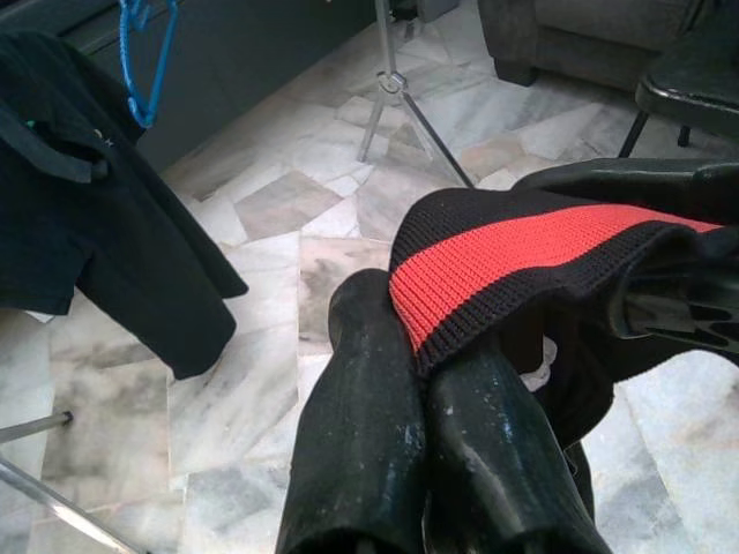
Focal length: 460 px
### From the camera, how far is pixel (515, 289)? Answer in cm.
7.1 cm

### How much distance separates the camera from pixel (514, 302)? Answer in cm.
6.8 cm

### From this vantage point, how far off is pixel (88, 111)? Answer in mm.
647 mm

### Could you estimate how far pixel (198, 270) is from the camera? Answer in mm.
816 mm

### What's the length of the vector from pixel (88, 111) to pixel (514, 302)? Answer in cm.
75.9 cm

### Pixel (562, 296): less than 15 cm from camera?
yes

